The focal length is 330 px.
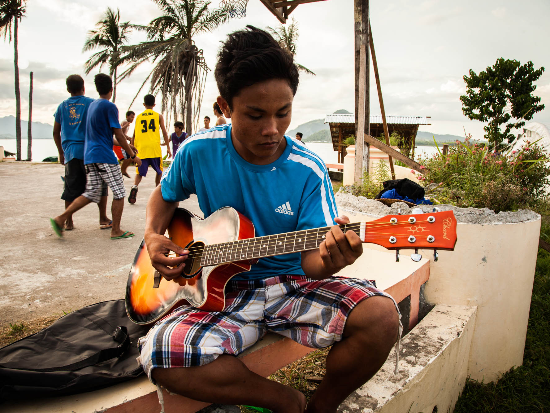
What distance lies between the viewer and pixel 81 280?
9.44 ft

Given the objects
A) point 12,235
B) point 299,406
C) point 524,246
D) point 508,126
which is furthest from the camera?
point 508,126

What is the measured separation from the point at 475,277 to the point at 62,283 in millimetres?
3244

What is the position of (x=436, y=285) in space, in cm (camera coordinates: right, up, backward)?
(122, -60, -252)

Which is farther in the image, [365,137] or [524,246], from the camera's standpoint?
[365,137]

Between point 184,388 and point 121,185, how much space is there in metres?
3.51

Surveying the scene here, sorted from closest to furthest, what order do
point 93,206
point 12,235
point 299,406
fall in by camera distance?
point 299,406 < point 12,235 < point 93,206

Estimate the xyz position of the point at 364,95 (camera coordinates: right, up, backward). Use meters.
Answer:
(1.11, 1.38, -4.16)

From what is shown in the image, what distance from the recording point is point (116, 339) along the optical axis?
4.90ft

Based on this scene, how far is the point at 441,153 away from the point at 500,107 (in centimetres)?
1695

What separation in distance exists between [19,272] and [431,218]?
3382 mm

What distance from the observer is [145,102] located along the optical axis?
21.4ft

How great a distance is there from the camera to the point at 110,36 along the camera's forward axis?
22.4 meters

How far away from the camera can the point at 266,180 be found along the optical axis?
1.61 meters

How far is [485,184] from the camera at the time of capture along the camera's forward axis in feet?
9.15

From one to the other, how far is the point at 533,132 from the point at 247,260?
12131mm

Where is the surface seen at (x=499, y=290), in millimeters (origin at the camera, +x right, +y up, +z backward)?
(1578, -593, -2364)

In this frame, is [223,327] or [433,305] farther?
[433,305]

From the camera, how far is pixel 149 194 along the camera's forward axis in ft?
23.6

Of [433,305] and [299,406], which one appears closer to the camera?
[299,406]

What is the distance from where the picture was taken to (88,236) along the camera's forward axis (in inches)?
161

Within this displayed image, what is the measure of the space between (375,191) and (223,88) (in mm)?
2778

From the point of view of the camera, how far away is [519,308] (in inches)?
96.7
